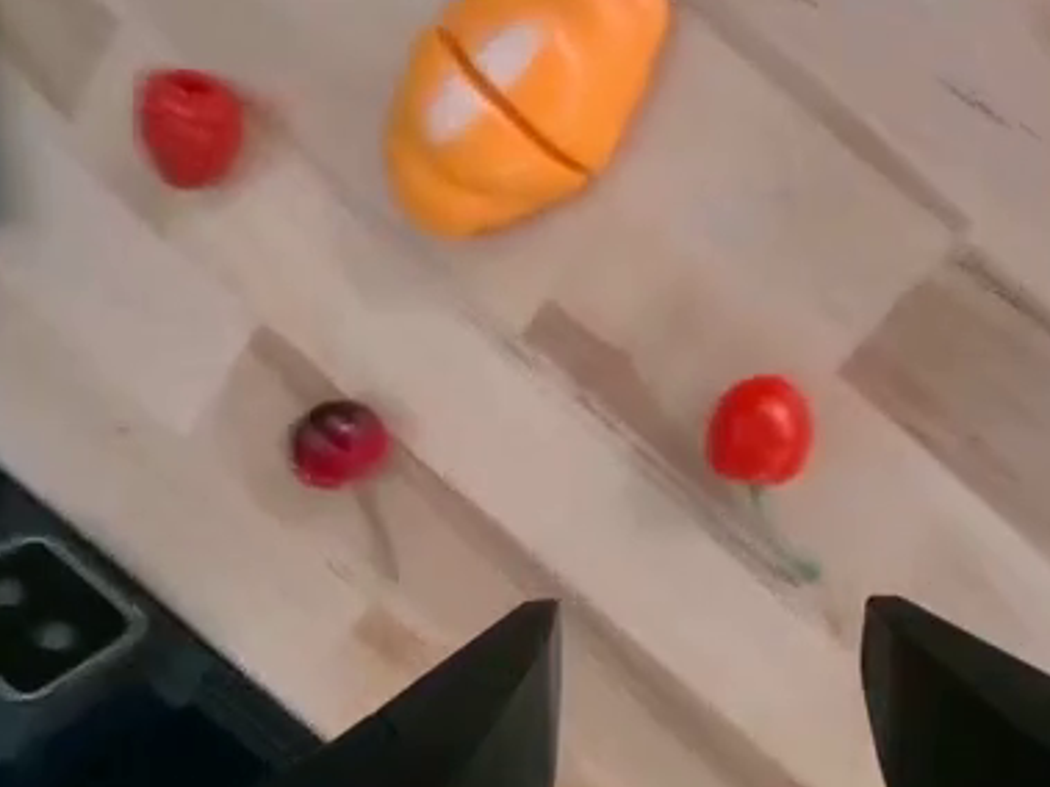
Operator: Teleop here, how wide is the red cherry at (x=192, y=109) so I can set the jaws? (Unit: cm) No need to be exact.
Robot: Approximately 2 centimeters
Operator: How far from the red cherry at (x=192, y=109) is the small orange ridged toy fruit at (x=538, y=54)? (Unit: cm) No need to be exact.
Robot: Approximately 9 centimeters
